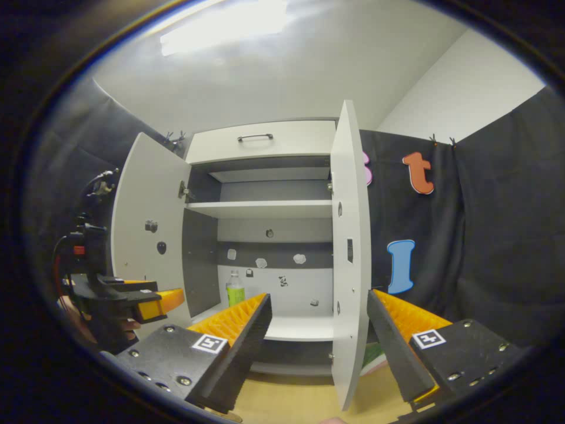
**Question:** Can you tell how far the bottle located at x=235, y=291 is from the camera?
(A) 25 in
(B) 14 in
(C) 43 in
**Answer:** (A)

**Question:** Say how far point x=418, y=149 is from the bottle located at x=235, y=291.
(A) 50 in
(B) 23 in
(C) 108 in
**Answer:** (A)

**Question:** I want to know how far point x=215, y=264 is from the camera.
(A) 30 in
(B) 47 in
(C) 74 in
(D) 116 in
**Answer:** (A)

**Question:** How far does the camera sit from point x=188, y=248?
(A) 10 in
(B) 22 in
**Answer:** (B)

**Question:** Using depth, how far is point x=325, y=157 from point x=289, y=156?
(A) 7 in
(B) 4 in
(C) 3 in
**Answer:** (B)

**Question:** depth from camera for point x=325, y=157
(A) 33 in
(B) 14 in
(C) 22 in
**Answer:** (C)

